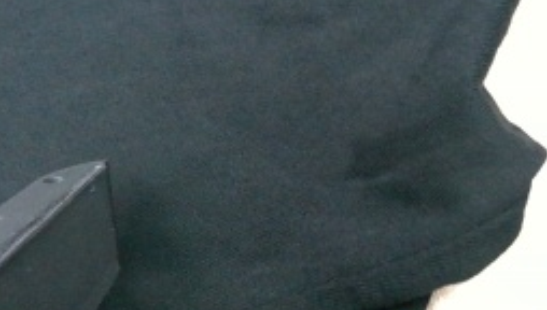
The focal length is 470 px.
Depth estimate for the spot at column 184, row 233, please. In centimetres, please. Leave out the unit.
8.8
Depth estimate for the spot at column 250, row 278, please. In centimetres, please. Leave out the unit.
8.6
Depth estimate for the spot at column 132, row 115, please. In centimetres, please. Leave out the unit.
10.2
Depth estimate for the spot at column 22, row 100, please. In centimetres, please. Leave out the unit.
11.5
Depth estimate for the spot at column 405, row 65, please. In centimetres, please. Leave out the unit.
9.9
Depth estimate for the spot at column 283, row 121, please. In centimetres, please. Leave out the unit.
11.1
